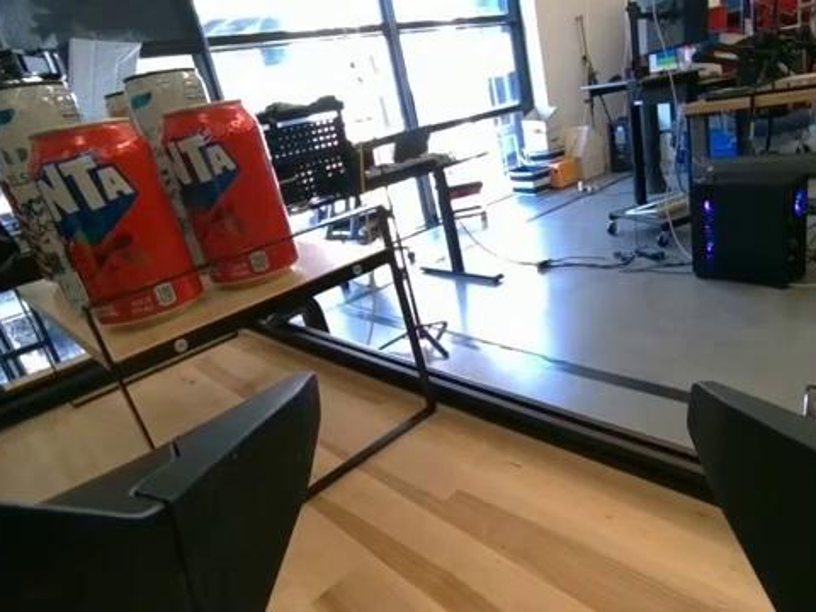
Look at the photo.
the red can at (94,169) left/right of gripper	left
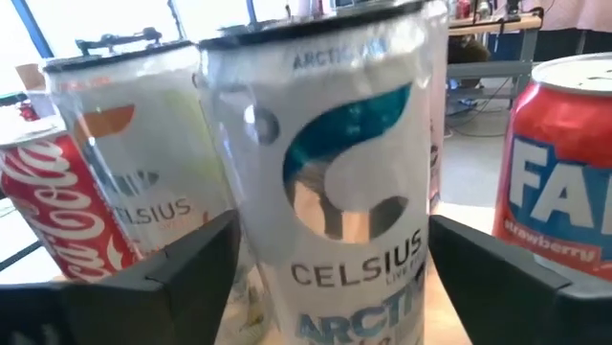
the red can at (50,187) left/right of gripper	left
